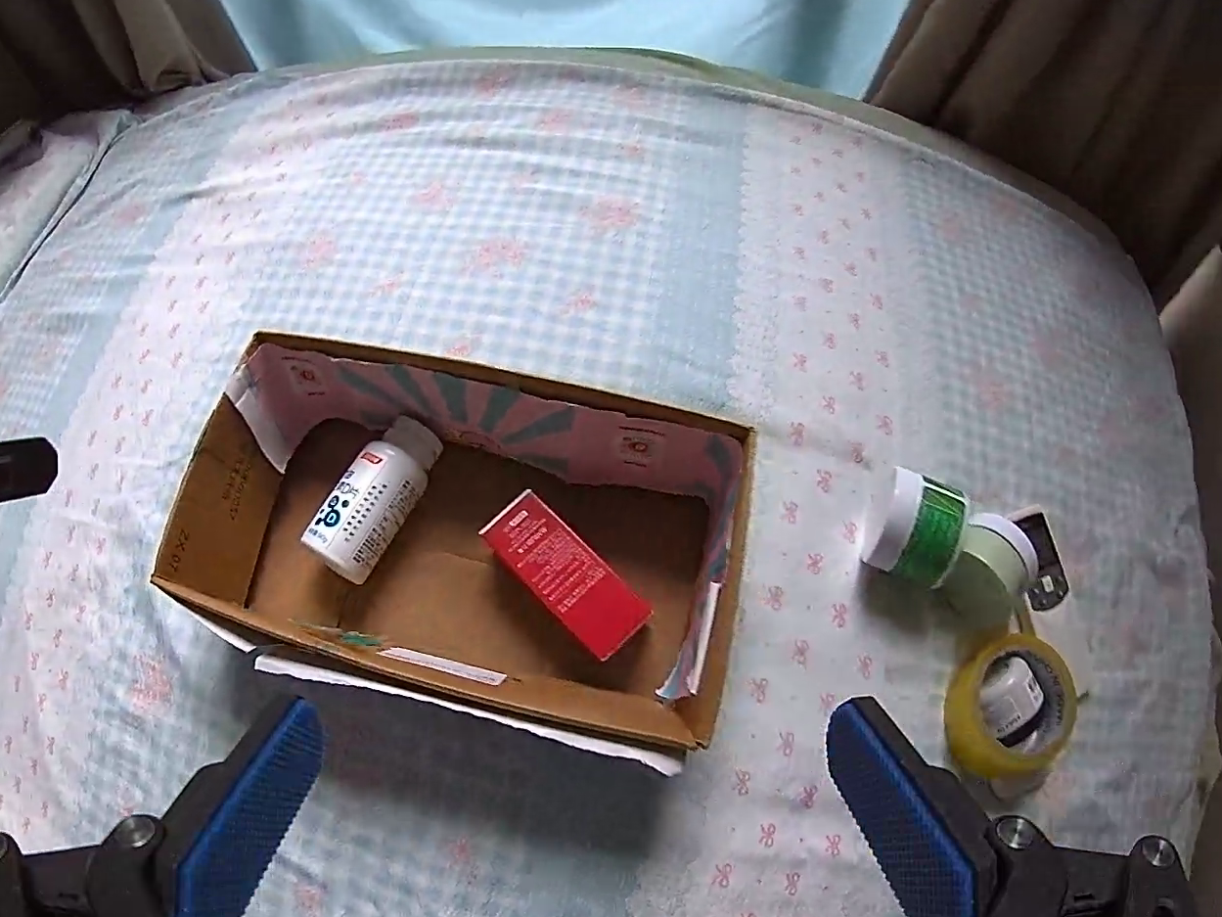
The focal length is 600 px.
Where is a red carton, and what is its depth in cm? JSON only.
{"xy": [569, 572], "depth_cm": 31.9}
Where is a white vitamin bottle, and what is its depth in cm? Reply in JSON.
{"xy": [368, 508], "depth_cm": 33.0}
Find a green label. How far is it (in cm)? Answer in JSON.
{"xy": [927, 527], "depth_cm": 31.6}
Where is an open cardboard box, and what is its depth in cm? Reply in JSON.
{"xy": [208, 529], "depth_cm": 31.0}
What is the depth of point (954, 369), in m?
0.43
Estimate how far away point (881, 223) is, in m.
0.49
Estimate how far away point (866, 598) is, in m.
0.35
